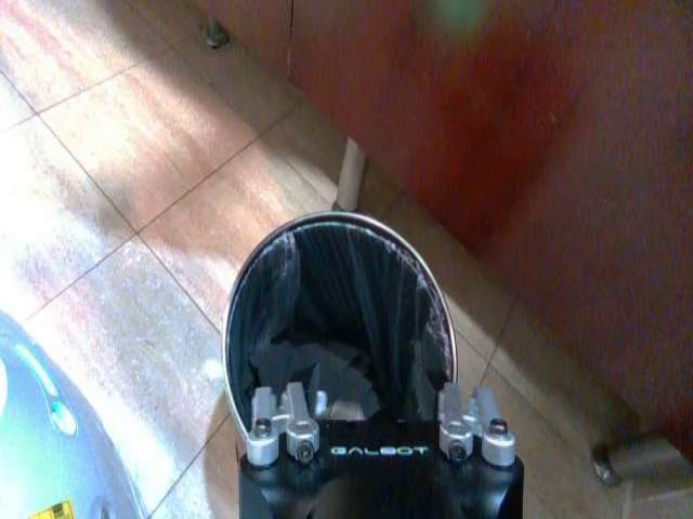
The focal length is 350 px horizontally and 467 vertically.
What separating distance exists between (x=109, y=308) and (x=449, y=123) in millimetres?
522

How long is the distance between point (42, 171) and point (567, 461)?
3.144 feet

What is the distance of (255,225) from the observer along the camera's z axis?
0.636 metres

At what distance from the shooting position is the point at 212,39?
789mm

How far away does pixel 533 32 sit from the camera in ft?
1.056

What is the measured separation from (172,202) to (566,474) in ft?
2.449

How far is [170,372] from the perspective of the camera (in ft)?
1.672

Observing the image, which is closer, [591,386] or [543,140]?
[543,140]

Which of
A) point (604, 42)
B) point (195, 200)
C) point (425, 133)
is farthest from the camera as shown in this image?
point (195, 200)

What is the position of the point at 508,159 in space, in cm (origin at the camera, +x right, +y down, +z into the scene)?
(17.7, -8.9, 39.1)

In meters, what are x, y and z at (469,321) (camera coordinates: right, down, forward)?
(0.220, 0.076, 0.645)

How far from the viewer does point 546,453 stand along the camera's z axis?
57.5 centimetres

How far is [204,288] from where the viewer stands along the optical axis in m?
0.570

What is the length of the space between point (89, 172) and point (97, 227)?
9.4 centimetres

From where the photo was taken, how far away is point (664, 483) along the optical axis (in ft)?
1.716

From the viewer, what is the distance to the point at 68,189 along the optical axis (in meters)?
0.595

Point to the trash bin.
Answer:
(337,314)

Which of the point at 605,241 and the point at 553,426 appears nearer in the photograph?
the point at 605,241
